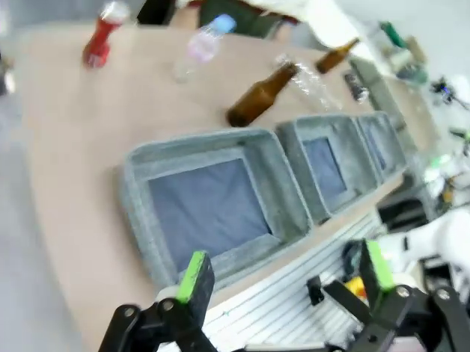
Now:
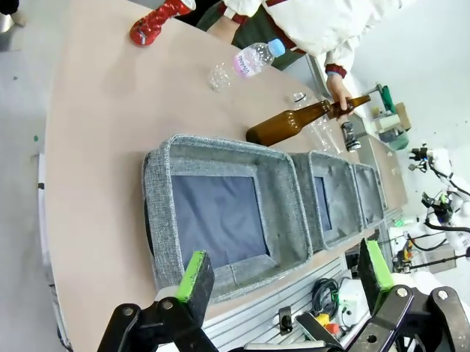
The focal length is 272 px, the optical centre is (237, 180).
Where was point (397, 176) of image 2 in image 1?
[424, 113]
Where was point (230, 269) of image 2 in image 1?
[229, 255]
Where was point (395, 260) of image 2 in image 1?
[435, 203]
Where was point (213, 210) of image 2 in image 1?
[200, 202]
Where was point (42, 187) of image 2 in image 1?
hidden
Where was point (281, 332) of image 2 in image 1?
[312, 303]
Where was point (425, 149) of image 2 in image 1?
[444, 80]
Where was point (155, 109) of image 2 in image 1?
[123, 122]
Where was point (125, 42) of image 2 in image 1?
[80, 69]
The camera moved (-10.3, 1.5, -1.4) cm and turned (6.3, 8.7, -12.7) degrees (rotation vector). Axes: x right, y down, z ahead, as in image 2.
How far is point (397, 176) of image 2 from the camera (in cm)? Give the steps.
Match in image 1: (424, 113)
Lens distortion: too large to triangulate
Depth by eye ≈ 241.8 cm
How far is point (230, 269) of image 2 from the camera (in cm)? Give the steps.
Match in image 1: (229, 255)
Lens distortion: small
Without the rotation = (229, 255) rotated by (-6.3, -8.7, 12.7) degrees = (165, 282)
Parallax in x = 165 - 230 = -65 px
Pixels from centre = 165 - 237 = -72 px
Depth = (focal length × move right - pixels from centre × move ahead) / parallax = (272 × (-10.3) - (-72) × (-1.4)) / (-65) = (-2801.6 - 100.8) / (-65) = -2902.4 / (-65) = 44.7 cm
